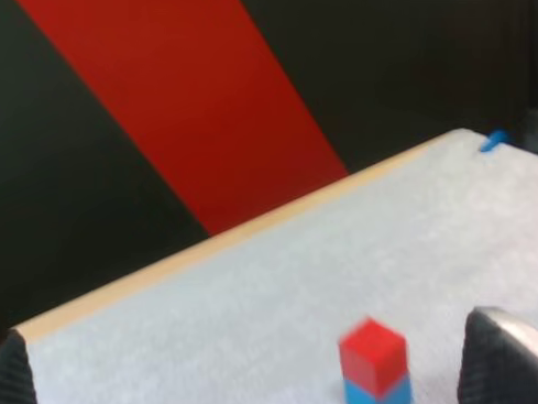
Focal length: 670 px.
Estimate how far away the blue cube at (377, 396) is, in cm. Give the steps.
Real size ~ 5.2 cm
Edge pixels: (346, 399), (410, 394)
Size in pixels = sqrt((410 - 346)**2 + (399 - 394)**2) = 64 px
Depth = focal length * real size / size in pixels = 670 * 5.2 / 64 = 54.4 cm
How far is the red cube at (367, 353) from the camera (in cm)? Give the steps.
Real size ~ 5.7 cm
Edge pixels: (342, 338), (404, 376)
Size in pixels = sqrt((404 - 342)**2 + (376 - 338)**2) = 73 px
Depth = focal length * real size / size in pixels = 670 * 5.7 / 73 = 52.3 cm
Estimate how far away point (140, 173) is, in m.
1.13
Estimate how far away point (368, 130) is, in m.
1.31
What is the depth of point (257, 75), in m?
1.15
